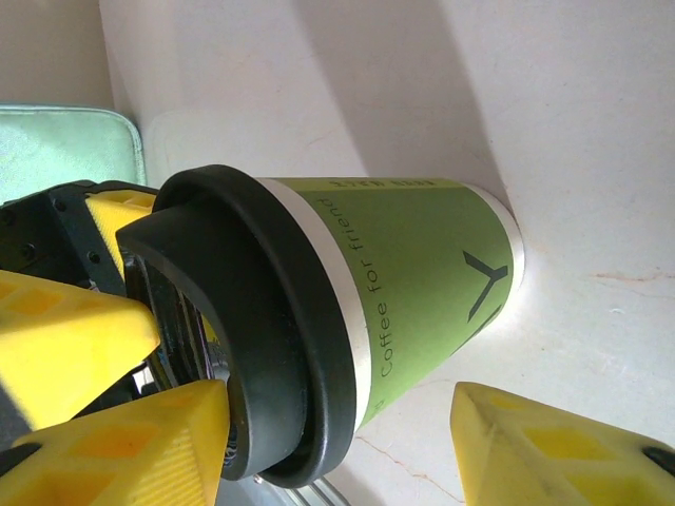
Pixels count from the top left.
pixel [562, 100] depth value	0.137 m
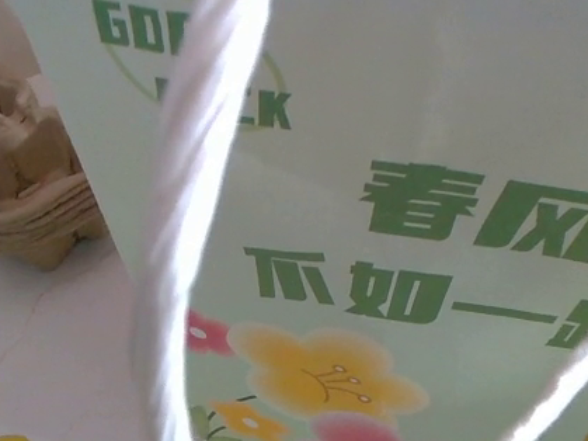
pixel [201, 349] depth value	0.167 m
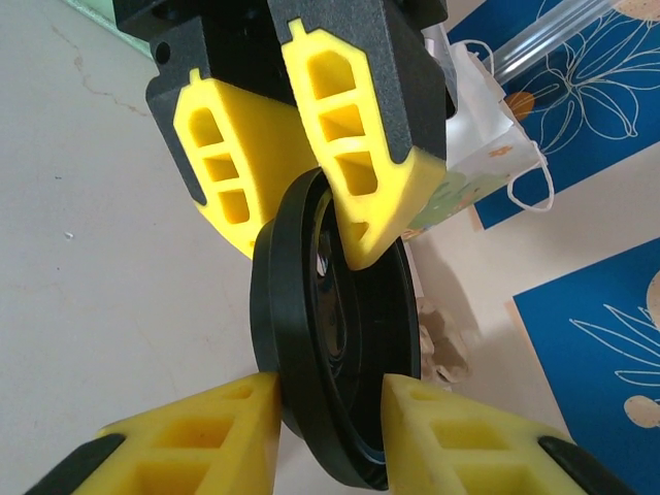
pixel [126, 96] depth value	0.394 m
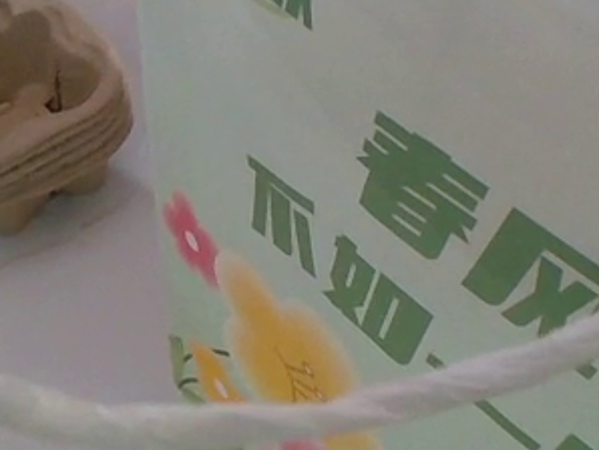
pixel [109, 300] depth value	0.362 m
